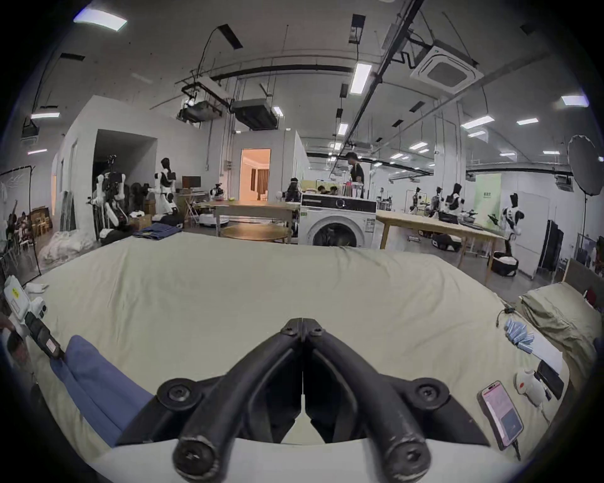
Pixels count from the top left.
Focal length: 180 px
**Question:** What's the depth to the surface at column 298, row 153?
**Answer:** 6.554 meters.

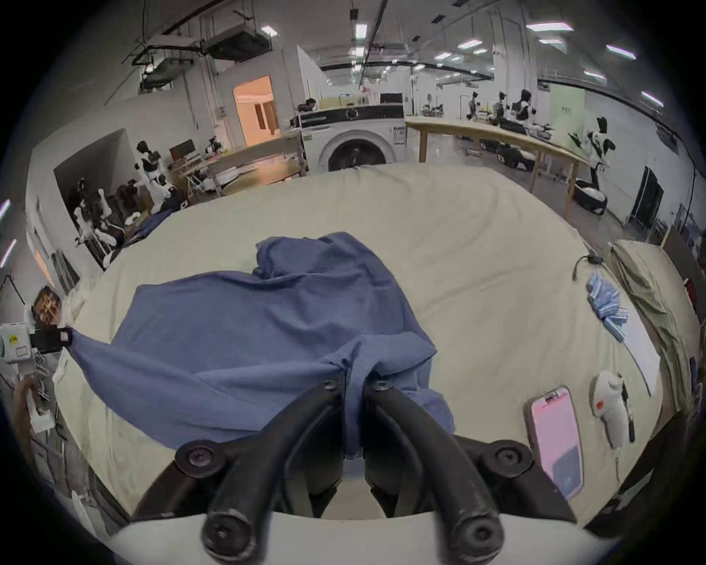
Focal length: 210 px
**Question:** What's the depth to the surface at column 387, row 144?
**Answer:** 1.020 meters.

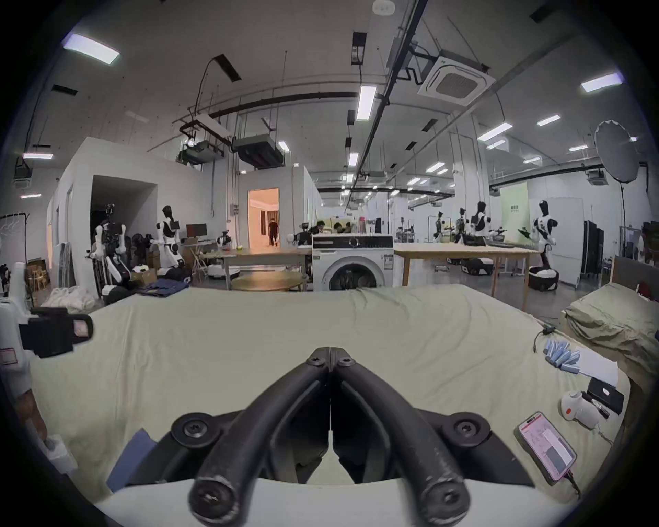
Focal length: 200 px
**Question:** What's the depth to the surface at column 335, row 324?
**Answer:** 0.626 meters.

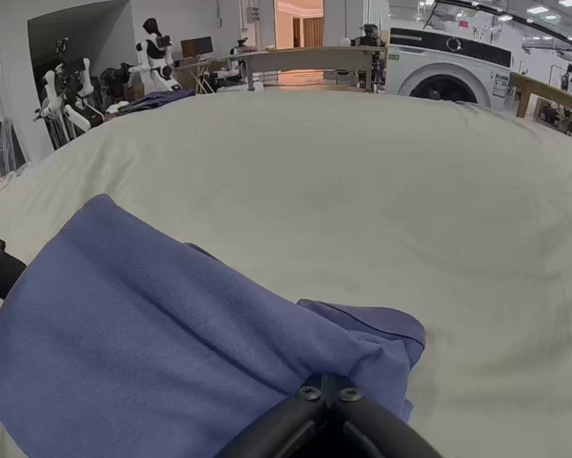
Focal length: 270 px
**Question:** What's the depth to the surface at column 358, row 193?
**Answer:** 0.247 meters.

